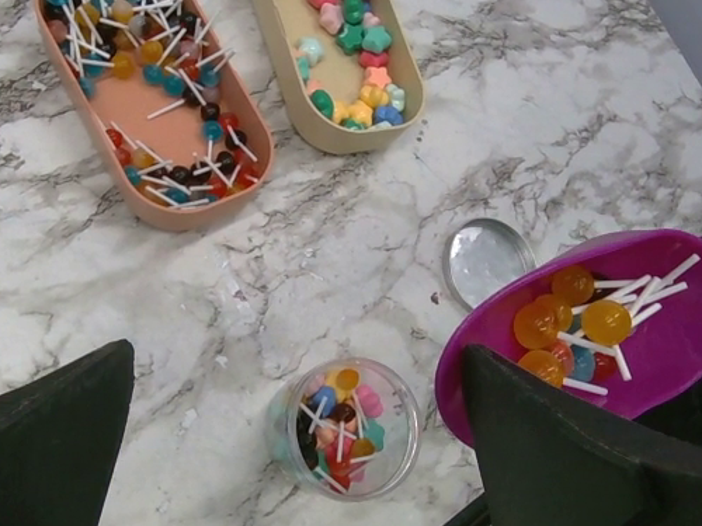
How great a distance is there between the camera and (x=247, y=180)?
0.378 meters

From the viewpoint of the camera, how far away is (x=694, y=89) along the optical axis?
2.107 ft

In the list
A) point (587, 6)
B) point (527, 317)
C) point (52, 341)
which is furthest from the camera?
point (587, 6)

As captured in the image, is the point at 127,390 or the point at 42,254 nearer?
the point at 127,390

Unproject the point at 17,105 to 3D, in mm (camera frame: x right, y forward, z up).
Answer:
(-221, 354, 104)

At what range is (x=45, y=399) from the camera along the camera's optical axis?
0.323ft

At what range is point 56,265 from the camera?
0.335m

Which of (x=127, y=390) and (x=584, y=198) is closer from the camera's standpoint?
(x=127, y=390)

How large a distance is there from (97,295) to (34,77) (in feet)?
0.518

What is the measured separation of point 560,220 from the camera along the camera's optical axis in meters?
0.507

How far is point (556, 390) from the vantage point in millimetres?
108

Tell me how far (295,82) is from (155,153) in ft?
0.373

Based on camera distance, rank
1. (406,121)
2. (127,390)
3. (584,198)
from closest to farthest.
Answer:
(127,390)
(406,121)
(584,198)

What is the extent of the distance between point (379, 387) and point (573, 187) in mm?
279

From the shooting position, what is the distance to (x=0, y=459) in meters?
0.083

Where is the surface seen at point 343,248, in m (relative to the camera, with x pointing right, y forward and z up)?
(-0.006, 0.415, 0.010)

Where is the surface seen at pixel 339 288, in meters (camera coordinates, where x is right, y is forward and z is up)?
(-0.009, 0.404, -0.019)

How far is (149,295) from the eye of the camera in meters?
0.351

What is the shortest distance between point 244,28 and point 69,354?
282 mm

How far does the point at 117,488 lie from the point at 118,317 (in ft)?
0.340

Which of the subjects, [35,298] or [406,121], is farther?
[406,121]

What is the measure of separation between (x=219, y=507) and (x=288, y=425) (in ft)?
0.262

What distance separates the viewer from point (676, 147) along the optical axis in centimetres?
60.0
